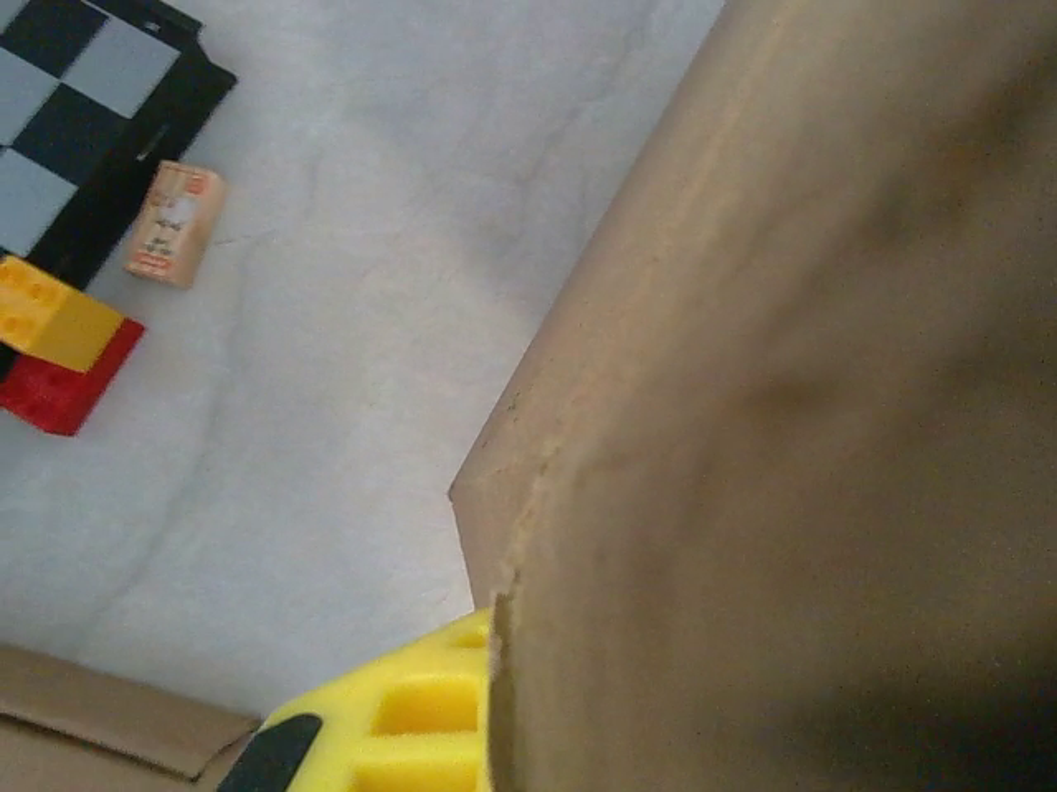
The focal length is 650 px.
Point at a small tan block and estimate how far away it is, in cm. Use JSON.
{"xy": [170, 226], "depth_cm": 31.8}
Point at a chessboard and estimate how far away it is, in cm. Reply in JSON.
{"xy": [66, 99], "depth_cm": 30.1}
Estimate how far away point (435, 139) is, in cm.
34.2
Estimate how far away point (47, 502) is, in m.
0.307
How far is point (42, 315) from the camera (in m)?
0.264
